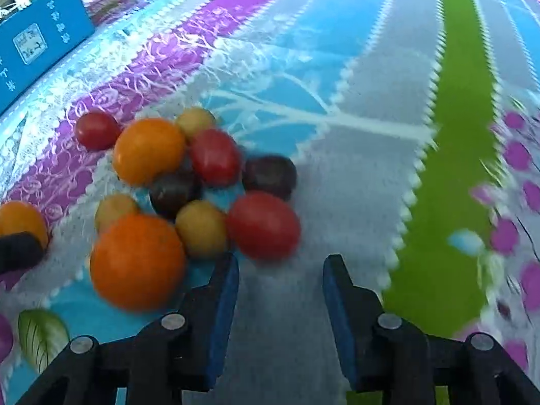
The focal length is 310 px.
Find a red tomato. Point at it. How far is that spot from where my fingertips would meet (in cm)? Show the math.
Where the fingertips would meet: at (282, 270), depth ≈ 12.9 cm
Red tomato: at (262, 225), depth ≈ 11.8 cm
Ahead = object depth - fingertip depth = 11.8 - 12.9 = -1.1 cm
Right of the fingertips ≈ -0.8 cm
Down from the fingertips ≈ -2.1 cm
Distance = √(ahead² + right² + down²) = √((-1.1)² + (-0.8)² + (-2.1)²) = 2.5 cm
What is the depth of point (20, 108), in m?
0.23
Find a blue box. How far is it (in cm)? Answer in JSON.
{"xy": [35, 36], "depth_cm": 23.9}
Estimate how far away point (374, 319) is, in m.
0.08
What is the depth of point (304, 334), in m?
0.11
